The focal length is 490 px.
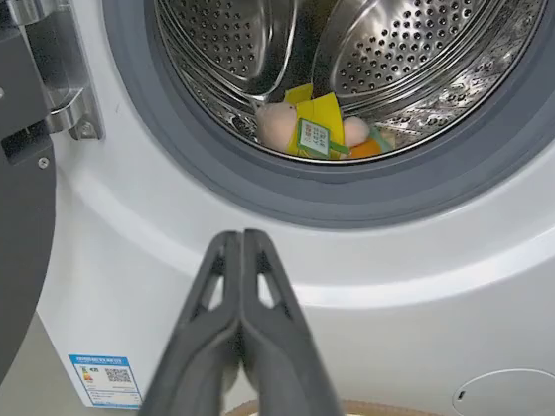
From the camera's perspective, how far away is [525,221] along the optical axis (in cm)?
41.3

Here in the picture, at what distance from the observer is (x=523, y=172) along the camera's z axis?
389 millimetres

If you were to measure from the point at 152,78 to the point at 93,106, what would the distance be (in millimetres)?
52

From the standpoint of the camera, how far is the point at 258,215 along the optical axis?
16.78 inches

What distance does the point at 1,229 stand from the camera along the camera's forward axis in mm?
309

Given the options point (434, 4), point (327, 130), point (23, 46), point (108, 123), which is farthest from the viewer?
point (434, 4)

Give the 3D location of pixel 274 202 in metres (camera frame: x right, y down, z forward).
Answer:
(-0.005, -0.005, 0.416)

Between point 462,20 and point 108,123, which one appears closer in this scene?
point 108,123

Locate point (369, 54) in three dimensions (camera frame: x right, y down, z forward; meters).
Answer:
(0.132, -0.226, 0.722)

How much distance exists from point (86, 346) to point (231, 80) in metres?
0.433

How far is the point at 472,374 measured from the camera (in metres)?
0.517

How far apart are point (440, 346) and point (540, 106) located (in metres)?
0.249

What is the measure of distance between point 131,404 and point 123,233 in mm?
286

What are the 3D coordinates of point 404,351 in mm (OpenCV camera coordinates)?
(126, 147, 496)

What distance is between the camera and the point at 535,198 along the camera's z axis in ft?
1.312

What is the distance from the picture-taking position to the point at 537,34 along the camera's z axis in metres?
0.368

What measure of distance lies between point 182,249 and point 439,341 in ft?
0.878

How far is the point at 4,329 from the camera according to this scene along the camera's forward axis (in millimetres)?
334

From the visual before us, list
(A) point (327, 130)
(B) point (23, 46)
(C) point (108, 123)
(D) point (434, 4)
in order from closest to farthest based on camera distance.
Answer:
(B) point (23, 46) < (C) point (108, 123) < (A) point (327, 130) < (D) point (434, 4)

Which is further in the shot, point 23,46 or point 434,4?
point 434,4

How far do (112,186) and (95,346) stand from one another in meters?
0.211

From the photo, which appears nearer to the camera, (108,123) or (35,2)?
(35,2)

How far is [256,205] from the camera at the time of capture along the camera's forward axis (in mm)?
416
